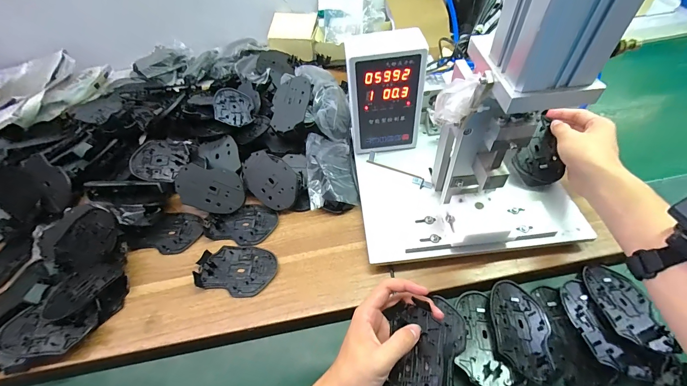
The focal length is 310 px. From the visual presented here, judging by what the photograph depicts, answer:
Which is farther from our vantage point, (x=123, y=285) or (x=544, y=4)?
(x=123, y=285)

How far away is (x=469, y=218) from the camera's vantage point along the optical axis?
425 mm

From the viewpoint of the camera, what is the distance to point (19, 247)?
488 mm

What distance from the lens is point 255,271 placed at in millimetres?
440

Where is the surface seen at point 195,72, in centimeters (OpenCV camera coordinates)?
(-39.0, -31.9, 80.7)

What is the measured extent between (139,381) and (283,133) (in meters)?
0.41

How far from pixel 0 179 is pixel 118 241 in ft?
0.95

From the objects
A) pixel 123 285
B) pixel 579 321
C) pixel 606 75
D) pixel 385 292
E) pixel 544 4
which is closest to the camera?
pixel 544 4

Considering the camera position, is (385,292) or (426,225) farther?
(426,225)

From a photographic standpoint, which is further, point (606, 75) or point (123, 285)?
point (606, 75)

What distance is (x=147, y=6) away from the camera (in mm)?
1248

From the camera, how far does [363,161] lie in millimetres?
527

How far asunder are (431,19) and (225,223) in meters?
0.72

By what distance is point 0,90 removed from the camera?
2.584ft

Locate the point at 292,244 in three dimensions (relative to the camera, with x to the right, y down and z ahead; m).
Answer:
(-0.077, 0.079, 0.465)

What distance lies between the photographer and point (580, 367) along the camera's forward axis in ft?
1.19

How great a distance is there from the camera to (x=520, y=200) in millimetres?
439

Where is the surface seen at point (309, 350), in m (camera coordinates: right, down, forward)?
(-0.045, 0.211, 0.409)

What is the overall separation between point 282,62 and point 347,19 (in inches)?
8.76

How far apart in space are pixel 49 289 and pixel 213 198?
244 mm

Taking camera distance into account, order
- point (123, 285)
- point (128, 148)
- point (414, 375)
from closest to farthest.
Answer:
point (414, 375) < point (123, 285) < point (128, 148)

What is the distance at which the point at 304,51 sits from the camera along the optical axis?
2.697ft

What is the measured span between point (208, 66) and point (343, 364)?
80.4 centimetres
